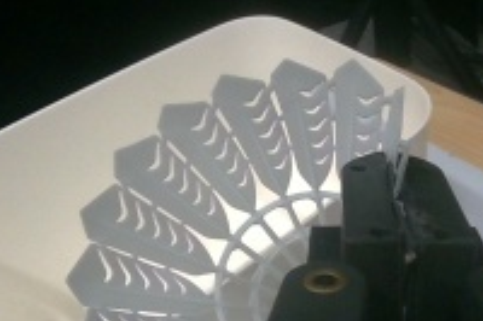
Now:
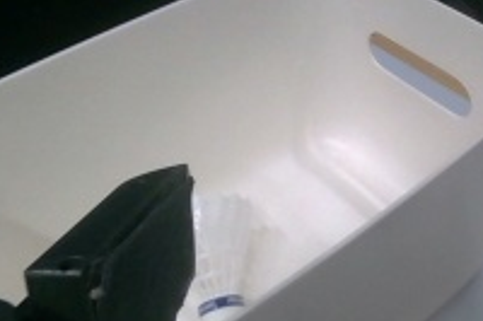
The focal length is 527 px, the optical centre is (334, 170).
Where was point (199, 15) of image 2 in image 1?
[157, 74]
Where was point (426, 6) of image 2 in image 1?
[346, 55]
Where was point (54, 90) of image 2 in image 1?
[32, 146]
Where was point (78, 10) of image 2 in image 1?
[56, 71]
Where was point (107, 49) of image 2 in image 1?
[77, 108]
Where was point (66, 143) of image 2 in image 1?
[44, 191]
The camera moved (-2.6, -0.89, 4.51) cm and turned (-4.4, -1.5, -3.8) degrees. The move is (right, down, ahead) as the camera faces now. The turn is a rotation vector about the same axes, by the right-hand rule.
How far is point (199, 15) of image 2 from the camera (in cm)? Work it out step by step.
In image 1: (157, 74)
Lens distortion: small
With the camera's turn undone = (157, 74) rotated by (4.4, 1.5, 3.8) degrees = (177, 21)
Disparity in x = 177 - 199 = -22 px
Pixels from centre = 177 - 334 = -157 px
Depth = (focal length * move right - pixels from centre * move ahead) / disparity = (527 * (-2.6) - (-157) * 4.51) / (-22) = (-1370.2 - (-708.07)) / (-22) = -662.13 / (-22) = 30.1 cm
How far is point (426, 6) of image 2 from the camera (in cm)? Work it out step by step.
In image 1: (346, 55)
Lens distortion: small
With the camera's turn undone = (346, 55) rotated by (4.4, 1.5, 3.8) degrees = (369, 13)
Disparity in x = 369 - 426 = -57 px
Pixels from centre = 369 - 334 = 35 px
Depth = (focal length * move right - pixels from centre * move ahead) / disparity = (527 * (-2.6) - 35 * 4.51) / (-57) = (-1370.2 - 157.85) / (-57) = -1528.05 / (-57) = 26.8 cm
